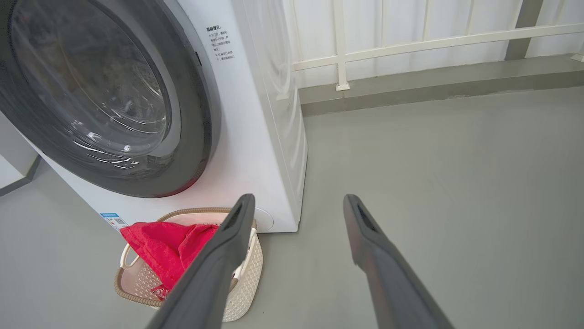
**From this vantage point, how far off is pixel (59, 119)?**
Somewhere near 0.464 metres.

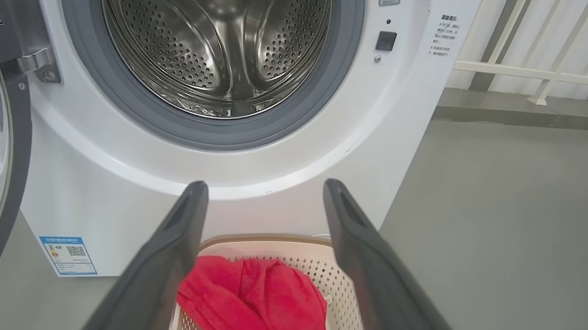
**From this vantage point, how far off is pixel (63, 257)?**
Somewhere near 0.452 metres.

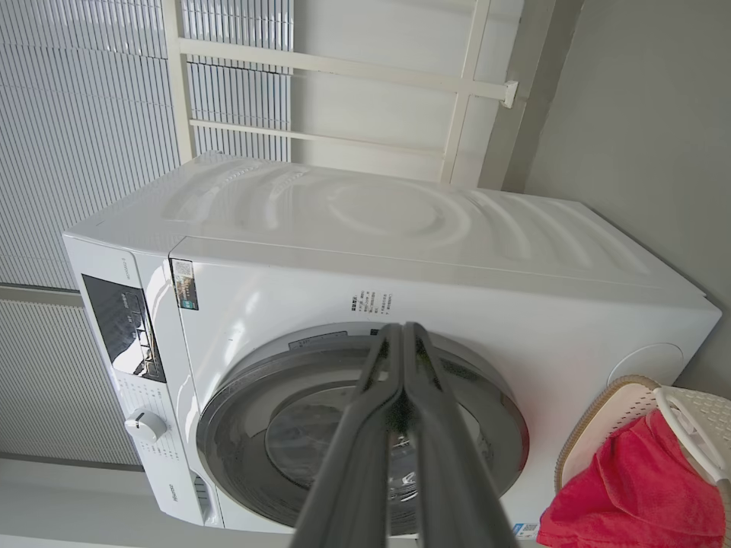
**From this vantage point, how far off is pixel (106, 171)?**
Somewhere near 1.367 metres.

